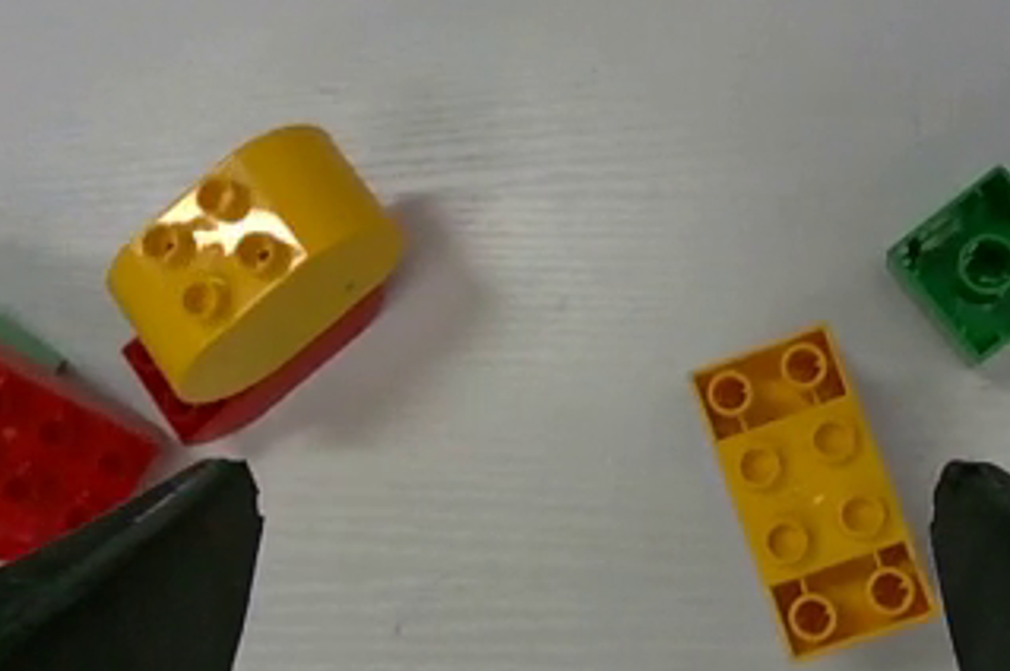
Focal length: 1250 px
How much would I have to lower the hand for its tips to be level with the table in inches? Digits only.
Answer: 5.9
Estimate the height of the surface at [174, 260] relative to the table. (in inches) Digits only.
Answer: 2.3
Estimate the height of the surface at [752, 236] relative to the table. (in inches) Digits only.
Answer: 0.0
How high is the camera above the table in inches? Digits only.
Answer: 11.7
